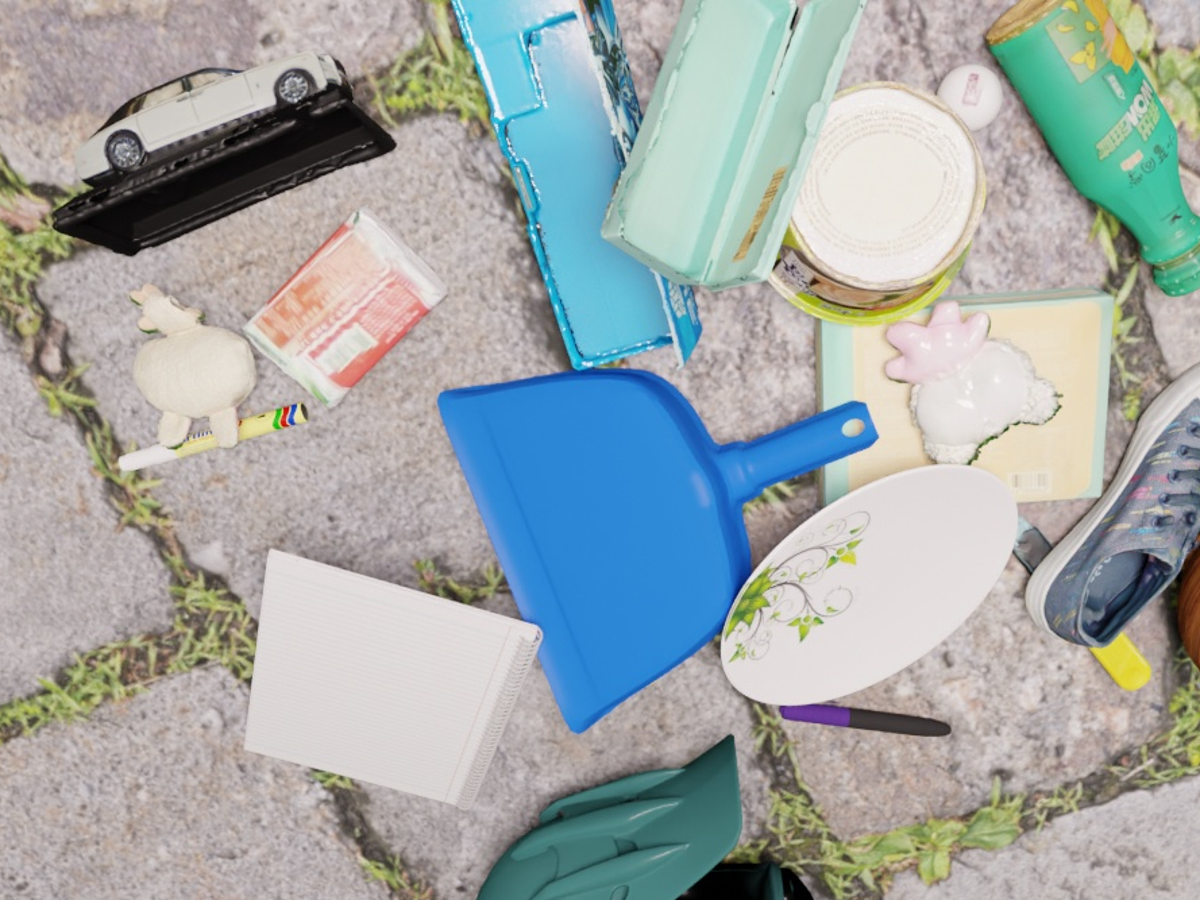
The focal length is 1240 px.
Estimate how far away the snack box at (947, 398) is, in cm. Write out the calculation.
Edge pixels: (819, 397), (1107, 397)
Physical size ~ 19.6 cm
Size in the image = 1107 - 819 = 288 px
Distance from the camera = focal length * physical size / size in the image = 1240 * 19.6 / 288 = 84.4 cm
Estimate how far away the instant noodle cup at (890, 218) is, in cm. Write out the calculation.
Edge pixels: (924, 92), (840, 323)
Physical size ~ 14.8 cm
Size in the image = sqrt((924 - 840)**2 + (323 - 92)**2) = 246 px
Distance from the camera = focal length * physical size / size in the image = 1240 * 14.8 / 246 = 74.6 cm
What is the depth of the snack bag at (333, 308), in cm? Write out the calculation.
Edge pixels: (282, 371), (407, 246)
Physical size ~ 11.5 cm
Size in the image = sqrt((407 - 282)**2 + (371 - 246)**2) = 177 px
Distance from the camera = focal length * physical size / size in the image = 1240 * 11.5 / 177 = 80.6 cm
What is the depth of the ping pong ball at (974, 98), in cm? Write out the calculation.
Edge pixels: (950, 70), (996, 116)
Physical size ~ 4.1 cm
Size in the image = sqrt((996 - 950)**2 + (116 - 70)**2) = 65 px
Distance from the camera = focal length * physical size / size in the image = 1240 * 4.1 / 65 = 78.2 cm
